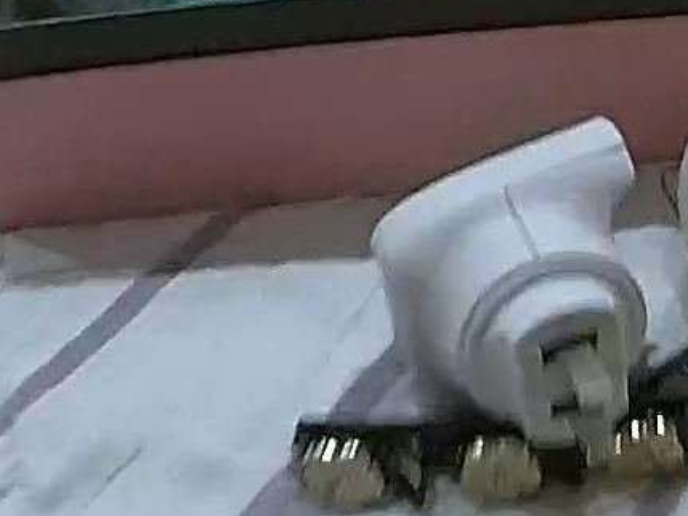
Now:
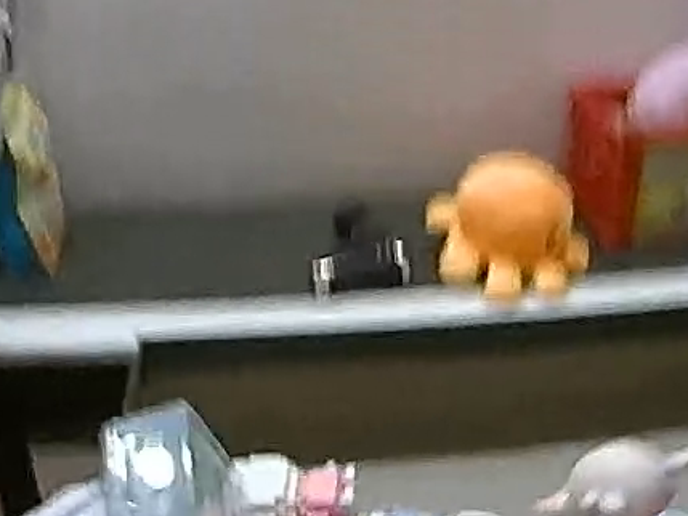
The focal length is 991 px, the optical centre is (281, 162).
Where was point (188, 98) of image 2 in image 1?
out of view
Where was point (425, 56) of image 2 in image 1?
out of view
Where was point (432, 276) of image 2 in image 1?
out of view
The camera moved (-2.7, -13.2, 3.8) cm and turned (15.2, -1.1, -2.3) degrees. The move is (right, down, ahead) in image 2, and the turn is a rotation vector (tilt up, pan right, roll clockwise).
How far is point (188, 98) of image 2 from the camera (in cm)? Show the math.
Match in image 1: out of view, so can't triangulate
Depth ≈ 137.2 cm
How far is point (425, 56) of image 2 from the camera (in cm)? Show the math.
Match in image 1: out of view, so can't triangulate
Depth ≈ 136.9 cm
